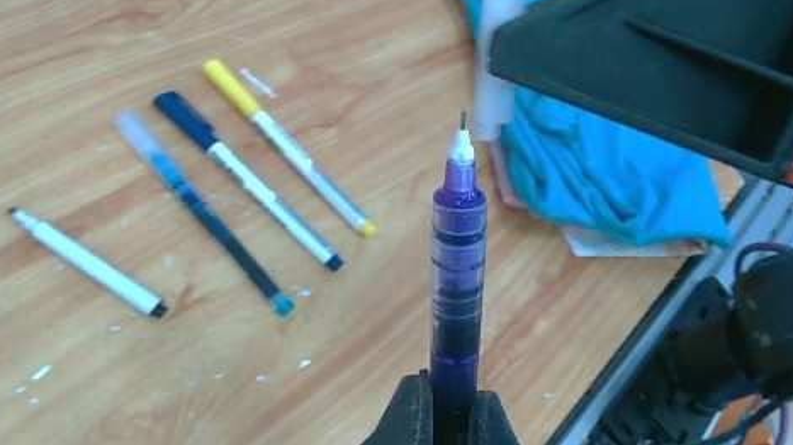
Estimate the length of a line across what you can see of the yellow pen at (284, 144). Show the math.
Physical size ≈ 14.1 cm
Opposite edges: (207, 62), (369, 234)
Apparent size = √((369 − 207)² + (234 − 62)²) = 236 px
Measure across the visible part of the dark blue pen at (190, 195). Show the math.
Physical size ≈ 14.3 cm
Opposite edges: (120, 114), (290, 310)
Apparent size = √((290 − 120)² + (310 − 114)²) = 259 px
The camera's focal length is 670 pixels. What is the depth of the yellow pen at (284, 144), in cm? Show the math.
Distance from the camera = focal length × physical size / apparent size = 670 × 14.1 / 236 = 40.0 cm
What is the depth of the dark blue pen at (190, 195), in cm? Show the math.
Distance from the camera = focal length × physical size / apparent size = 670 × 14.3 / 259 = 37.0 cm
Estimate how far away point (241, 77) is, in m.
0.415
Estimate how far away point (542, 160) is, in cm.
46.7
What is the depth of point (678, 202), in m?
0.532
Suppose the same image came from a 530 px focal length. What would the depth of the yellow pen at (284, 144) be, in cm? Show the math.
Distance from the camera = focal length × physical size / apparent size = 530 × 14.1 / 236 = 31.7 cm
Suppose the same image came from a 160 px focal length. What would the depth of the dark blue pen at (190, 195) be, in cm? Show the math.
Distance from the camera = focal length × physical size / apparent size = 160 × 14.3 / 259 = 8.8 cm
